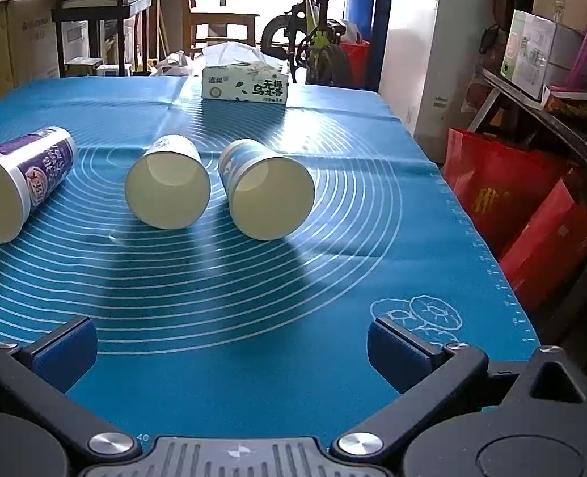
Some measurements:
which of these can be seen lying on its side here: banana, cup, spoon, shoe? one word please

cup

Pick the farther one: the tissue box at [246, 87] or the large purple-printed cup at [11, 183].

The tissue box.

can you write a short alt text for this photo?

a robot gripper faces some paper cups lying on their sides on a blue tabletop.

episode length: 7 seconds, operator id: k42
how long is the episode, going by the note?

7 seconds

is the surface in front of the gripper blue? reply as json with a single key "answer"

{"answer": "yes"}

